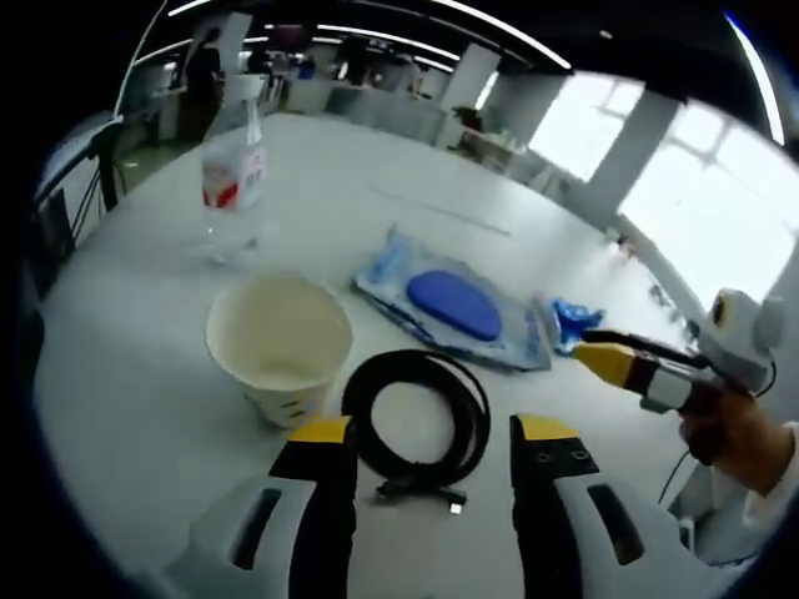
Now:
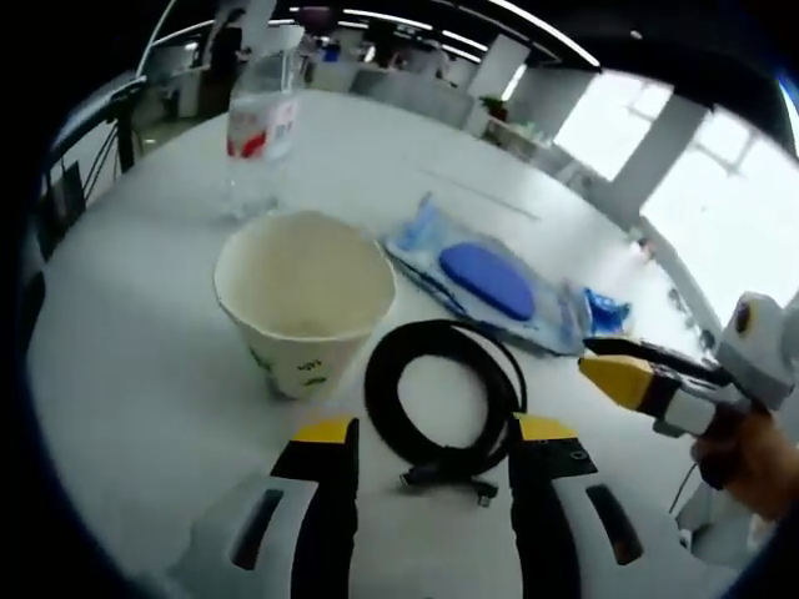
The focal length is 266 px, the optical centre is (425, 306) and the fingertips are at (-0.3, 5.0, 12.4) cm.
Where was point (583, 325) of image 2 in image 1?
[552, 337]
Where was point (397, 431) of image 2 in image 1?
[372, 450]
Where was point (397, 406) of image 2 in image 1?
[371, 429]
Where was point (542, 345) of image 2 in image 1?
[508, 362]
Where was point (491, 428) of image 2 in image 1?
[458, 444]
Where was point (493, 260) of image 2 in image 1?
[461, 283]
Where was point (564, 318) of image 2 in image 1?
[532, 334]
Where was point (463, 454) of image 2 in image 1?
[432, 469]
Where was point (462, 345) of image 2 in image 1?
[430, 370]
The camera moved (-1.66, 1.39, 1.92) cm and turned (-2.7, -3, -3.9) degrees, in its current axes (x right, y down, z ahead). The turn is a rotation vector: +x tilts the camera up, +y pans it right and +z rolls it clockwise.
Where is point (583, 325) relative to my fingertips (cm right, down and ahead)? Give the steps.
Same point in image 1: (552, 337)
Lens distortion: too large to triangulate
Depth by eye ≈ 27.4 cm
Right of the camera ≈ 18.8 cm
Down from the camera ≈ 2.2 cm
From the fingertips = (right, down, depth) - fingertips = (18.8, 2.2, 27.4) - (-0.3, 5.0, 12.4) = (19.1, -2.8, 15.0) cm
Between the fingers? no
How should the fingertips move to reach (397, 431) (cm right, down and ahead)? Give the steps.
Same point in image 1: (372, 450)
Lens distortion: too large to triangulate
Depth by eye ≈ 13.7 cm
Right of the camera ≈ -1.5 cm
Down from the camera ≈ 7.0 cm
From the fingertips = (right, down, depth) - fingertips = (-1.5, 7.0, 13.7) - (-0.3, 5.0, 12.4) = (-1.2, 2.0, 1.3) cm
Between the fingers? no
